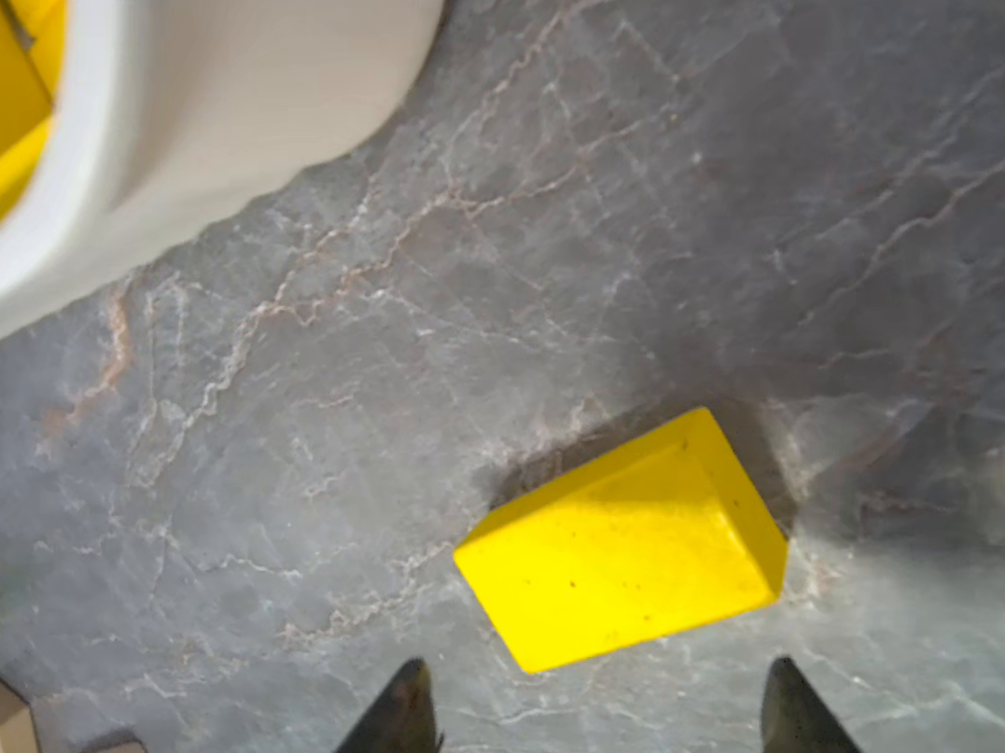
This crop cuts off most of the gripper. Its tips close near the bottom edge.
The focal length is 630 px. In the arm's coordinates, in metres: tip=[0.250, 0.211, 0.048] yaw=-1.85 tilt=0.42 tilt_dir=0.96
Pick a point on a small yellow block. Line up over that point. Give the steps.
Small yellow block: pixel (639, 550)
Spot straight below the gripper: (641, 602)
Error right in the image ≈ -0.001 m
Error up in the image ≈ 0.010 m
Image right, in the arm's axes = (cos(yaw), sin(yaw)) = (cos(-1.85), sin(-1.85)) = (-0.276, -0.961)
Image up, in the arm's axes = (-sin(yaw), cos(yaw)) = (0.961, -0.276)
Move = error right · image right + error up · image up = -0.001 · (-0.276, -0.961) + 0.010 · (0.961, -0.276) = (0.010, -0.002) m
Goal = tip + move = (0.250, 0.211) + (0.010, -0.002) = (0.260, 0.209) m
Length of the move = √(0.010² + (-0.002)²) = 0.010 m
Lined up to begin with (within 0.02 m)? 0.010 < 0.02, so yes
